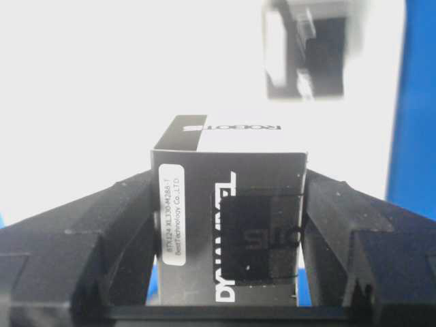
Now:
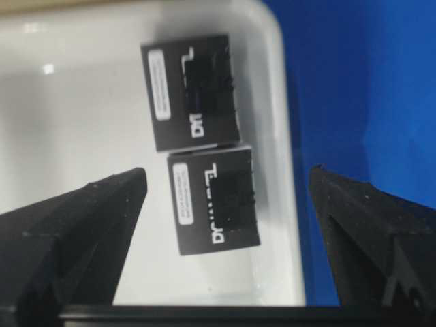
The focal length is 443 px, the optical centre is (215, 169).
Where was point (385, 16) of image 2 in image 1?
out of view
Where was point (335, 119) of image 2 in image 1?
out of view
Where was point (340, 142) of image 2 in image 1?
out of view
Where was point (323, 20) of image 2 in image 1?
out of view
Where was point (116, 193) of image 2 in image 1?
on the gripper
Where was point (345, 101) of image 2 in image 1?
out of view
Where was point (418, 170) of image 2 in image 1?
out of view
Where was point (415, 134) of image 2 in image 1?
out of view
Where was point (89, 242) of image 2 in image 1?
on the gripper
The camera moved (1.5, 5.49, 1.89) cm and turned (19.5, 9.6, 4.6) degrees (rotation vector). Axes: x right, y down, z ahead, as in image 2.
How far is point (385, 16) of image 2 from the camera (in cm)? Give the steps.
Same point in image 1: out of view, so can't triangulate
Depth by eye ≈ 28.3 cm
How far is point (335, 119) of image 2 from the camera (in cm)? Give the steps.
Same point in image 1: out of view, so can't triangulate
Depth by eye ≈ 29.4 cm
